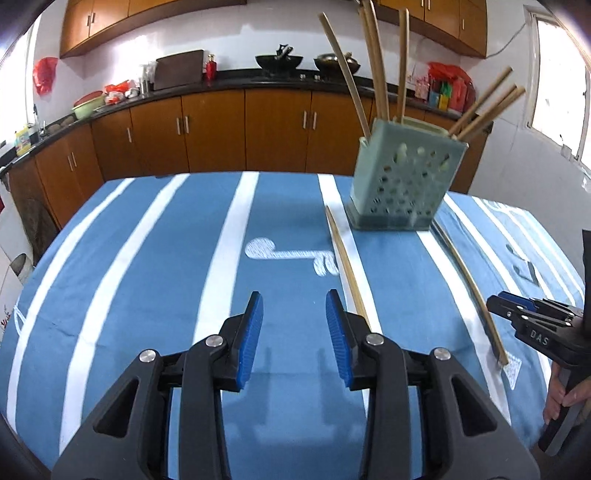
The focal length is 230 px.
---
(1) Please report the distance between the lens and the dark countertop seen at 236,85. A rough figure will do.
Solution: Relative to the camera, the dark countertop seen at 236,85 sits at a depth of 103 cm.
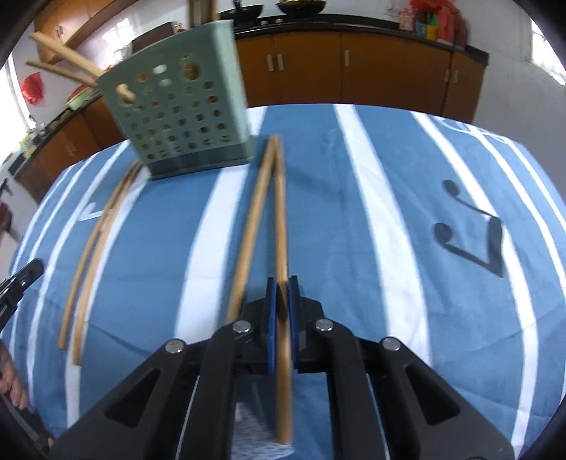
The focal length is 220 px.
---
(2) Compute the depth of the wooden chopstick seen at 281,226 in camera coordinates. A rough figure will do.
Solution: Measured from the camera, the wooden chopstick seen at 281,226 is 16 cm away.
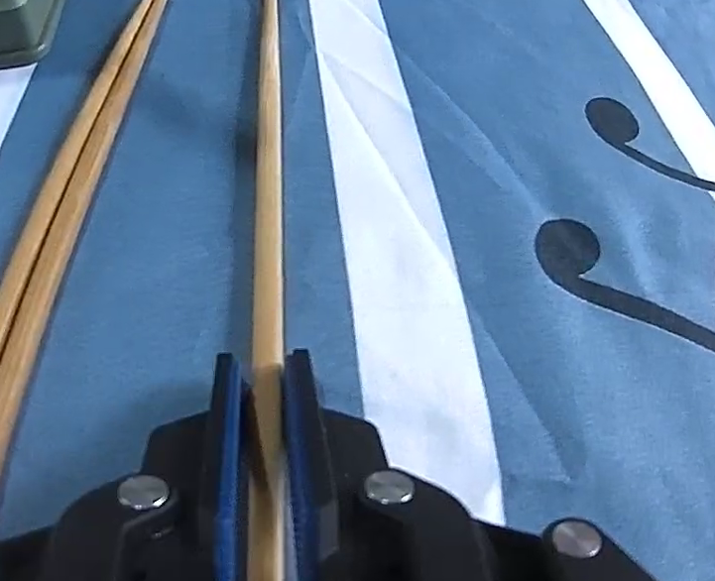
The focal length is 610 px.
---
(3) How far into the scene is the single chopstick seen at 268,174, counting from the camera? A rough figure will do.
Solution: The depth of the single chopstick seen at 268,174 is 16 cm.
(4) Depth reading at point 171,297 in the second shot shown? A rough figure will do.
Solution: The distance between the camera and point 171,297 in the second shot shown comes out to 14 cm.
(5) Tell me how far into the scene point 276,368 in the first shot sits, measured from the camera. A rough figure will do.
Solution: The distance from the camera to point 276,368 in the first shot is 15 cm.
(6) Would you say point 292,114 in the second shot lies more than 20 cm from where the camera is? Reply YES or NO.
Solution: YES.
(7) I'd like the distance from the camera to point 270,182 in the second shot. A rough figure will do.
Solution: Point 270,182 in the second shot has a depth from the camera of 19 cm.
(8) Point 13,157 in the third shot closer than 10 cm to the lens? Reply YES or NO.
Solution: NO.
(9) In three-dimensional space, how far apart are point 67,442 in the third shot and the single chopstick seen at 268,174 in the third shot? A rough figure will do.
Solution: The single chopstick seen at 268,174 in the third shot lies at a distance from point 67,442 in the third shot of about 9 cm.
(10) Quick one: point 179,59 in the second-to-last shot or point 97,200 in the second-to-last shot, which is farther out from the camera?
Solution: From the camera's viewpoint, the farther of point 97,200 in the second-to-last shot and point 179,59 in the second-to-last shot is point 97,200 in the second-to-last shot.
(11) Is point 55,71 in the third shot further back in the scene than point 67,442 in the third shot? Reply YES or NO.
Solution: YES.
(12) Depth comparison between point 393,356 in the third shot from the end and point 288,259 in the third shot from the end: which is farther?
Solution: Seen from the camera, of point 393,356 in the third shot from the end and point 288,259 in the third shot from the end the further one is point 288,259 in the third shot from the end.
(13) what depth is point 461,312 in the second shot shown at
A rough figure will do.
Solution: Looking through the camera, point 461,312 in the second shot shown is about 10 cm away.
